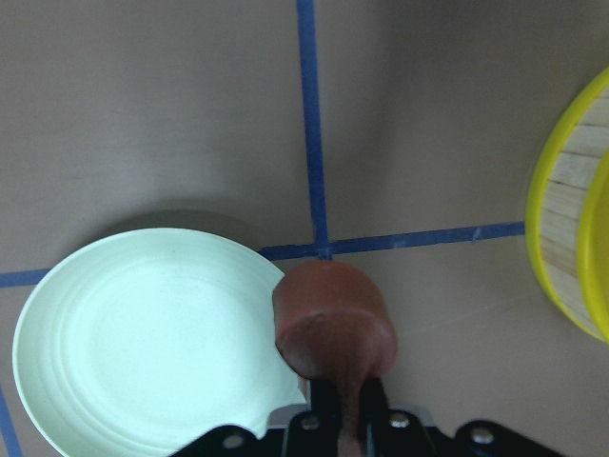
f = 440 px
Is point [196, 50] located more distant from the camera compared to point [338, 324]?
Yes.

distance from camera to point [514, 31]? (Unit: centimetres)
27.8 centimetres.

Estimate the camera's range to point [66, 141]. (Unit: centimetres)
27.6 centimetres.

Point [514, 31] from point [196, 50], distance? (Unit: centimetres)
20.0 centimetres.

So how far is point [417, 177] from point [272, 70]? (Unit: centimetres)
11.8 centimetres.

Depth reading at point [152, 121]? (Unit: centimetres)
27.7 centimetres.

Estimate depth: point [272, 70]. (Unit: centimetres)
27.4 centimetres.

